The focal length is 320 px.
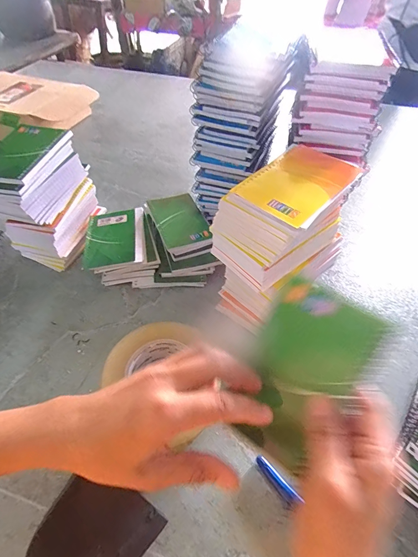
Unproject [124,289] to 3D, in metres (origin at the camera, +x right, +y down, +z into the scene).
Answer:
(-0.131, 0.017, 0.500)

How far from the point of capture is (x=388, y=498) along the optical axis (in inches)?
12.66

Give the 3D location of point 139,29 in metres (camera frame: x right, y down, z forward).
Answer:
(-0.451, -1.618, 2.098)

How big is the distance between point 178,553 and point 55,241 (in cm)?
41.8

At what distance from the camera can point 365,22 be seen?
6.130 feet

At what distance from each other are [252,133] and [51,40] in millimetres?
2469

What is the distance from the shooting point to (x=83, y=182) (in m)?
0.552

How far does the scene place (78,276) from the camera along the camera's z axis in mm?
517

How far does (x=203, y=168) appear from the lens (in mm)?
529

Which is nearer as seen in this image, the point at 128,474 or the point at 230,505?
the point at 128,474

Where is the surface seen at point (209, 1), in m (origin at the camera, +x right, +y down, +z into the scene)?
(0.002, -1.518, 1.775)

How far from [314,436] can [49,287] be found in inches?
17.39

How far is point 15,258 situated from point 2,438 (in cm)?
40.9

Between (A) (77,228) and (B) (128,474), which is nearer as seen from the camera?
(B) (128,474)

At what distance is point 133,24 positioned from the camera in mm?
2112

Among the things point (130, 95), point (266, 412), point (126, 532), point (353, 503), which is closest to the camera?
point (353, 503)

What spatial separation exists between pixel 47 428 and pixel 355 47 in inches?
98.30

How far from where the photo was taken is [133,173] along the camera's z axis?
2.403 feet

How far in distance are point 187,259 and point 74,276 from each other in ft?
0.600

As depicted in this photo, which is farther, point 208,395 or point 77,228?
point 77,228

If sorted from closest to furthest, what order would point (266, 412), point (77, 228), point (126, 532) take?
point (266, 412) < point (126, 532) < point (77, 228)

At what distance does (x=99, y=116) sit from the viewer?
0.949 m

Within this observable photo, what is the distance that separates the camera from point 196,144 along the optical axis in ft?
1.636
